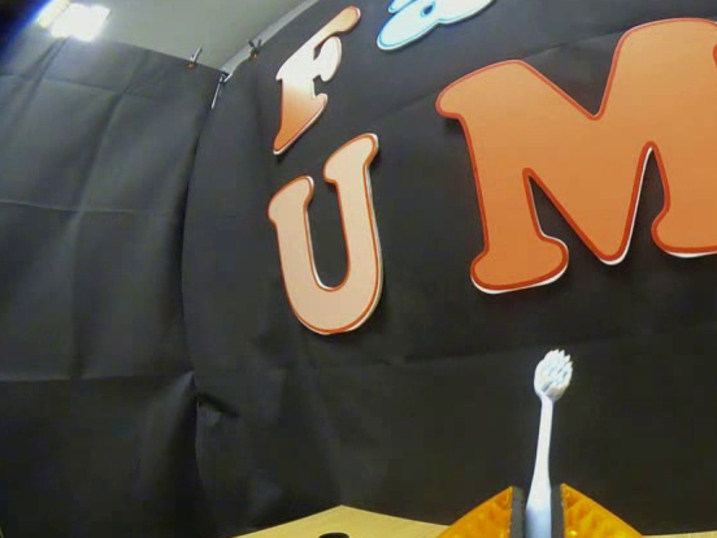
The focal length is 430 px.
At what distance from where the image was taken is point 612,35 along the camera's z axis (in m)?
0.344

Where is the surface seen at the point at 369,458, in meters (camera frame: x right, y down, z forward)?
(-0.004, 0.346, 0.632)

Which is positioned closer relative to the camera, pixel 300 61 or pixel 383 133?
pixel 383 133

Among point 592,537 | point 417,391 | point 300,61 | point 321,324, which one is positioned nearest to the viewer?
point 592,537

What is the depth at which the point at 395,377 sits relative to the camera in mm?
573

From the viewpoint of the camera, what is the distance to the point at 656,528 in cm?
30.5

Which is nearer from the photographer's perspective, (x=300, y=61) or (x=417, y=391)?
(x=417, y=391)

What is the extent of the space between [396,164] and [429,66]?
17.2 centimetres

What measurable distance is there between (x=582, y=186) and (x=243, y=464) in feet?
2.653

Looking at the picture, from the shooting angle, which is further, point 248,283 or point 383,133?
point 248,283

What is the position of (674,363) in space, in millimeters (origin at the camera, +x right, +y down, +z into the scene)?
(299, 102, 307)

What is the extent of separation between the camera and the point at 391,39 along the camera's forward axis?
616 millimetres

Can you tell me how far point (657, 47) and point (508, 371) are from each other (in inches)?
18.14

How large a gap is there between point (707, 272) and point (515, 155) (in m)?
0.251

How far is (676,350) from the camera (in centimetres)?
30.6

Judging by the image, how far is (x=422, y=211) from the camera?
1.727 ft

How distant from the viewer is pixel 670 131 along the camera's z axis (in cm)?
30.0

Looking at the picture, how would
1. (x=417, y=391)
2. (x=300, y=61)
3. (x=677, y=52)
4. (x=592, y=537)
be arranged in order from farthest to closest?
(x=300, y=61) > (x=417, y=391) > (x=677, y=52) > (x=592, y=537)

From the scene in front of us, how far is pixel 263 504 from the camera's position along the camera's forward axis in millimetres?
723

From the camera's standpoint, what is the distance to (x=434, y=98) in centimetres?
51.9

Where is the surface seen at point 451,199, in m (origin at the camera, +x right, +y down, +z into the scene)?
(0.109, -0.096, 0.495)

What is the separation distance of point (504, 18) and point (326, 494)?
948 mm

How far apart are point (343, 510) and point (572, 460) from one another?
50.2 cm
